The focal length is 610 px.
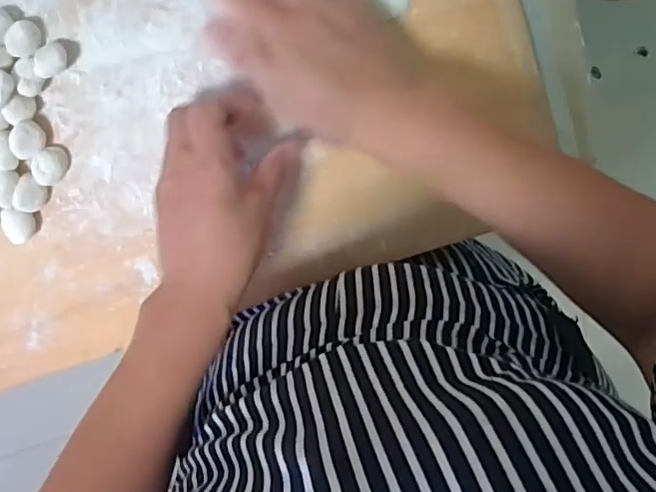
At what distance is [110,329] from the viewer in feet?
1.610

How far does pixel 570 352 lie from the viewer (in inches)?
15.23

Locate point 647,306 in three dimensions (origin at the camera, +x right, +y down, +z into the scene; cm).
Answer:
(16.8, 2.6, 28.9)

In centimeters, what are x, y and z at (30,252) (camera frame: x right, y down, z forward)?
(-23.4, 0.1, 44.6)

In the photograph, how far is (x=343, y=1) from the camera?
14.57 inches

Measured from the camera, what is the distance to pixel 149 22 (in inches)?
16.16

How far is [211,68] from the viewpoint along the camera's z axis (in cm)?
43.5

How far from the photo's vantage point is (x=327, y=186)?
468 mm

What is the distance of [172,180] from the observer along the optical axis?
38.2cm

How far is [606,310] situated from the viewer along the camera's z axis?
12.26 inches

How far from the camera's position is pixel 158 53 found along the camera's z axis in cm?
42.1
